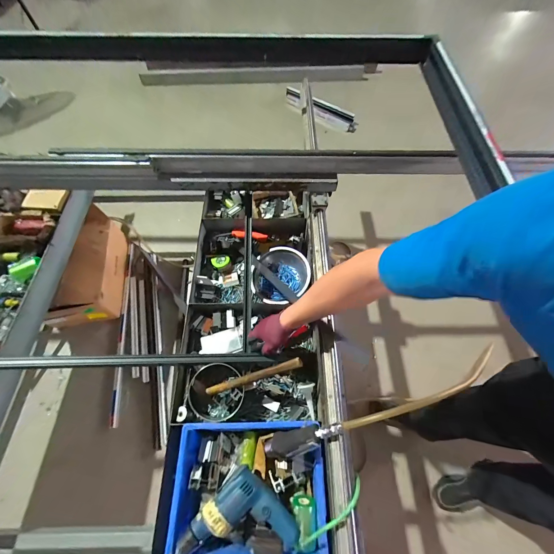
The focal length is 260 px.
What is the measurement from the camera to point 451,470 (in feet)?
3.622

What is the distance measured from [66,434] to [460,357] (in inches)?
69.39

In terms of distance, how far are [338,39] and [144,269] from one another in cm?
137.4

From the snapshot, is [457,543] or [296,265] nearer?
[296,265]

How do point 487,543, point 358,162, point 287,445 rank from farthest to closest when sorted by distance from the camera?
point 487,543
point 358,162
point 287,445

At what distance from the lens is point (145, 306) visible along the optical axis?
140.7cm

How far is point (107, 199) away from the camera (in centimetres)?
132.7

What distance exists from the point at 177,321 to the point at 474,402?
1.255 meters

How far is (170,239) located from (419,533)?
6.006 feet

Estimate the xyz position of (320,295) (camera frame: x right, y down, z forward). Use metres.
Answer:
(0.082, 0.035, 0.501)

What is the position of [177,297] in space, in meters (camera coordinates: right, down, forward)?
(-0.542, 0.111, 1.427)

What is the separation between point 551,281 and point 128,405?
57.95 inches

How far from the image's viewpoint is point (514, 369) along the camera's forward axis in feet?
2.083

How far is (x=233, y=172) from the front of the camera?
80.4 cm

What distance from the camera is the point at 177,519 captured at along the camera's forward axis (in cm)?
59.6

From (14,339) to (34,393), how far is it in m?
0.620

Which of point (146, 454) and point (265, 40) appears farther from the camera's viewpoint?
point (146, 454)

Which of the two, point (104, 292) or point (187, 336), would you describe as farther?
point (104, 292)

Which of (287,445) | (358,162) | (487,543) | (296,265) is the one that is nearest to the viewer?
(287,445)

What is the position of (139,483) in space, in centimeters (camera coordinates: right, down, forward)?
(-57.0, 85.6, 108.8)

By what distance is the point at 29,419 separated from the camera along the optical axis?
3.867 ft

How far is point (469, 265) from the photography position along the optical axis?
0.927 feet

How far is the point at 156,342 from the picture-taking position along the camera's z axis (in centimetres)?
134.4
